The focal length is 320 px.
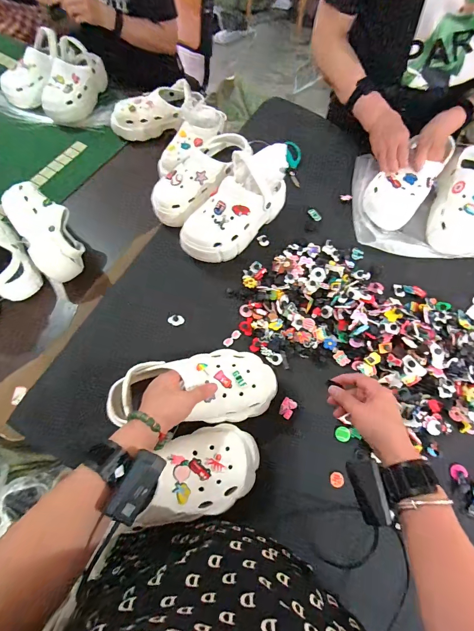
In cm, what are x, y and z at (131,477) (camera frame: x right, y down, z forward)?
(-11.3, 17.4, 34.4)

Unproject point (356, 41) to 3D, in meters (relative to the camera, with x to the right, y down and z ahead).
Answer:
(0.248, -0.567, 0.665)

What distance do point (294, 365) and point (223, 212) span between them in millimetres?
320

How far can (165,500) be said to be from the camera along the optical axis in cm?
43.7

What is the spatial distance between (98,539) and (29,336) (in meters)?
0.531

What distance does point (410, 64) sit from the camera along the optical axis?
0.625 metres

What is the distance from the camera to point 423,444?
21.43 inches

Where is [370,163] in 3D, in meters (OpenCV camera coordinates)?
(0.305, -0.348, 0.736)

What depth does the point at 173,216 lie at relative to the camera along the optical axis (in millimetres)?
656

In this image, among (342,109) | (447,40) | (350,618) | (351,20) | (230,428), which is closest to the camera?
(350,618)

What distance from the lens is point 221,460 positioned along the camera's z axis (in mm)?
468

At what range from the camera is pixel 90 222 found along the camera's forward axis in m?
0.965

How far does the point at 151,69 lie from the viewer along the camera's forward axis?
1.105 metres

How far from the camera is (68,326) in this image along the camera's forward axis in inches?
29.45

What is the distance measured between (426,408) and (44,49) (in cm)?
135.3

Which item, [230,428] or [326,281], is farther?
[326,281]

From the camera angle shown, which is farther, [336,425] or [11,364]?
[11,364]

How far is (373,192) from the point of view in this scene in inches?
27.15

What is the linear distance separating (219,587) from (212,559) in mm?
31

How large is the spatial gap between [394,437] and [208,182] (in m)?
0.558

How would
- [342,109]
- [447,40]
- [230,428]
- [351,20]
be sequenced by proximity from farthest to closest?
[342,109] → [351,20] → [447,40] → [230,428]

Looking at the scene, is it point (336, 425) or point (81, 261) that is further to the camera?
point (81, 261)

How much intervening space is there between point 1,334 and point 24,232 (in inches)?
9.03
